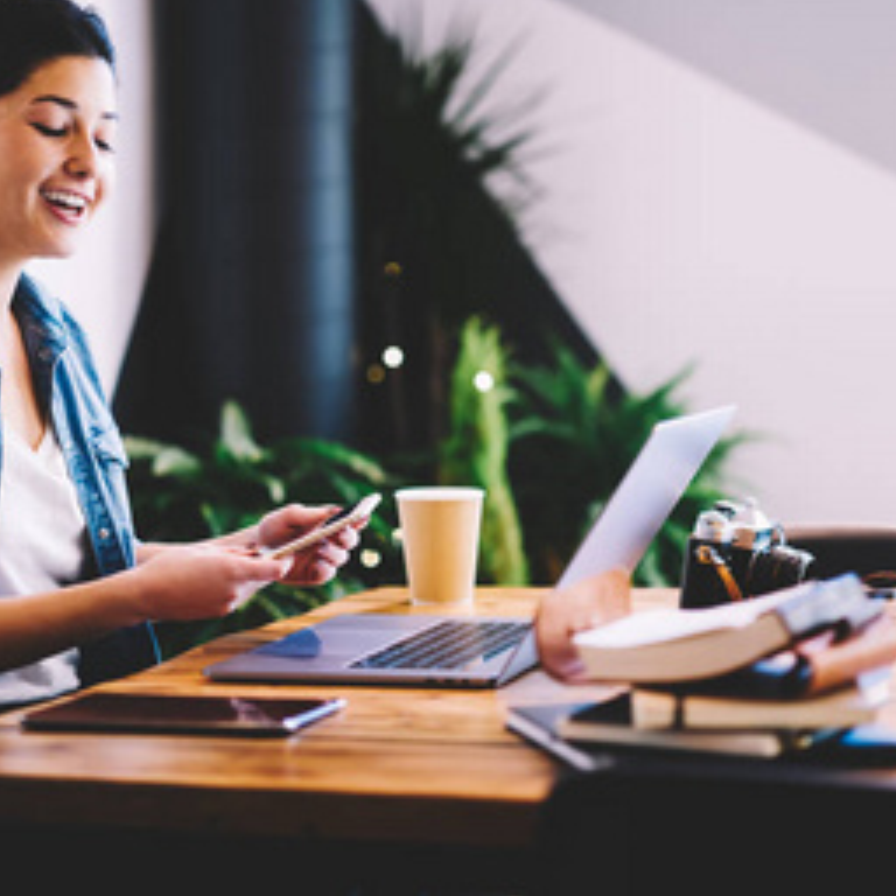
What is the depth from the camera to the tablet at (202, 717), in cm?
121.1
